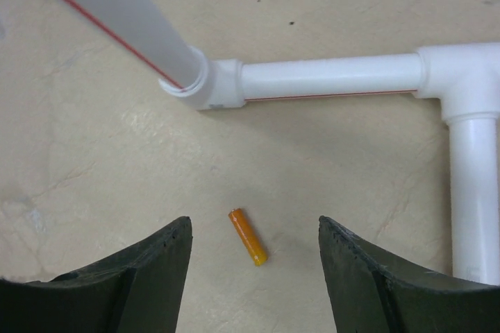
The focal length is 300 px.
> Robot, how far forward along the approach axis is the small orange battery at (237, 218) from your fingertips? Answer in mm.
About 45 mm, forward only.
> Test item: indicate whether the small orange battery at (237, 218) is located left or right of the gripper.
For the small orange battery at (237, 218), it's left.
